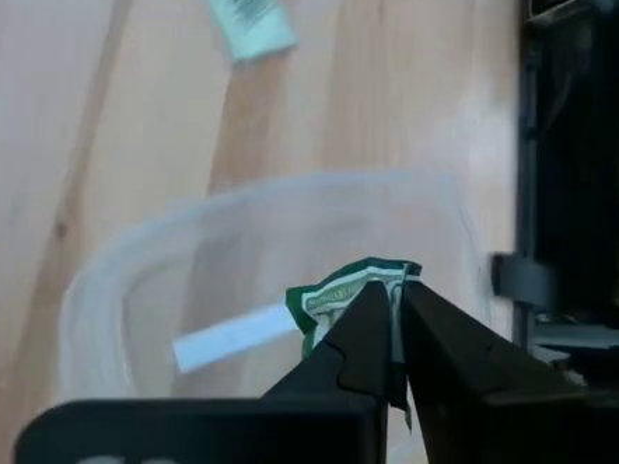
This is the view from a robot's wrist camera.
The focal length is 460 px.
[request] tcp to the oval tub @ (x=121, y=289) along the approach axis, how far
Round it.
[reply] Around 4 centimeters forward.
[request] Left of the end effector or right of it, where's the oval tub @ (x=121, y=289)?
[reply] Looks like left.
